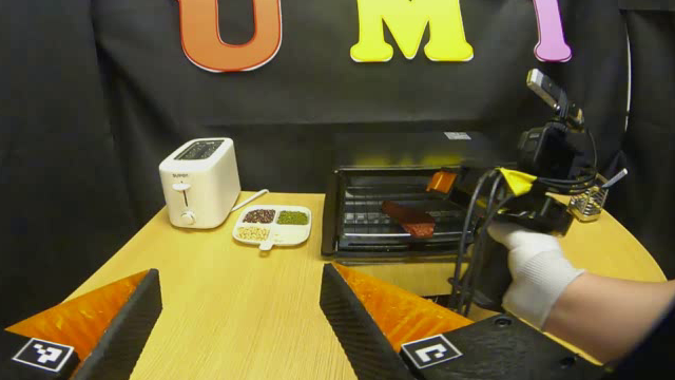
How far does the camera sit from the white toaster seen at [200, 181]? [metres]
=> 0.595 metres.
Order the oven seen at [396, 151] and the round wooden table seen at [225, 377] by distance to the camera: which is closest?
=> The round wooden table is closer to the camera.
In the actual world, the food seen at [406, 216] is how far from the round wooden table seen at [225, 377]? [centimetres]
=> About 41.7 centimetres apart.
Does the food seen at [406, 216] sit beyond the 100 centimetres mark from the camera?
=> No
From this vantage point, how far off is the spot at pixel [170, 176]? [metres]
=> It's about 0.584 metres away.
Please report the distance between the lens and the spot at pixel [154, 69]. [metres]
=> 0.722 metres or so.
